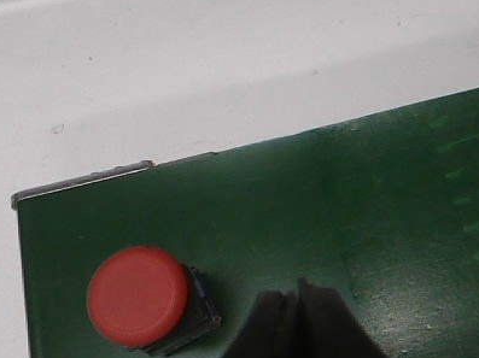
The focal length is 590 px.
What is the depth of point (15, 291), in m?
0.379
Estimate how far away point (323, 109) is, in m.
0.400
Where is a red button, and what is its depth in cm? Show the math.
Pixel: (139, 289)
Endpoints: (114, 340), (160, 250)
Size in pixels = sqrt((160 - 114)**2 + (340 - 250)**2) = 101 px
True size ~ 4.1 cm
Depth = focal length * true size / size in pixels = 590 * 4.1 / 101 = 24.0 cm
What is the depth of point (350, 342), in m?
0.091
